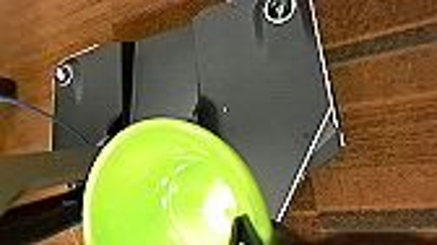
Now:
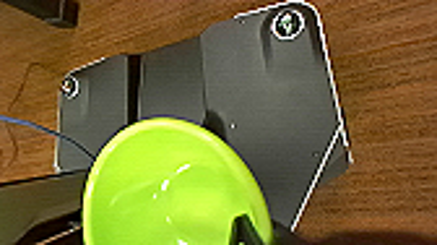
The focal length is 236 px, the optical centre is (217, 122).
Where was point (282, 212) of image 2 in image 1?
[272, 193]
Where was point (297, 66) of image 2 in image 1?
[289, 50]
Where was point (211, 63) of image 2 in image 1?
[204, 49]
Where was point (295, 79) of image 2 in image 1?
[286, 63]
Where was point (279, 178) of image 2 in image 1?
[270, 160]
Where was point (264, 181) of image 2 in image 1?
[255, 163]
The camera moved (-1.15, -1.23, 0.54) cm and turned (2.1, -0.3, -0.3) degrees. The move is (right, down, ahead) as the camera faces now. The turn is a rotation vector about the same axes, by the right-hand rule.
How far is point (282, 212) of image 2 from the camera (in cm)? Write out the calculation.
Match in image 1: (272, 193)
Lens distortion: small
Corrected for the turn = (272, 193) rotated by (-2.1, 0.3, 0.3) degrees = (274, 203)
Disparity in y = 203 - 212 = -9 px, too small to triangulate
Estimated depth ≈ 37.0 cm
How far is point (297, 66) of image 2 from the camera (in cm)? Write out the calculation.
Match in image 1: (289, 50)
Lens distortion: small
Corrected for the turn = (289, 50) rotated by (-2.1, 0.3, 0.3) degrees = (290, 60)
Disparity in x = 290 - 297 = -7 px, too small to triangulate
Estimated depth ≈ 40.9 cm
